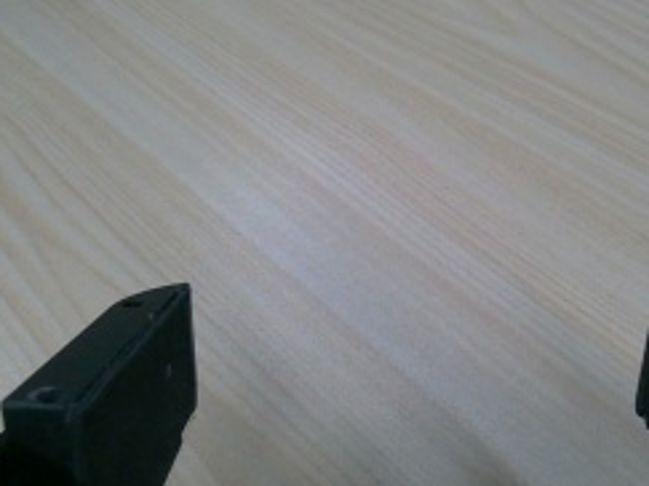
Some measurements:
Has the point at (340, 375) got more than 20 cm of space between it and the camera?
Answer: No.
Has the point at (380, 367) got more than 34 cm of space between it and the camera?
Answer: No.
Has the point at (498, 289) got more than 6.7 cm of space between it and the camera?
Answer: Yes.
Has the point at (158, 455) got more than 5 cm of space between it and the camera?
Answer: Yes.
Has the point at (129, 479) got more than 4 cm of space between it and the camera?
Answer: Yes.
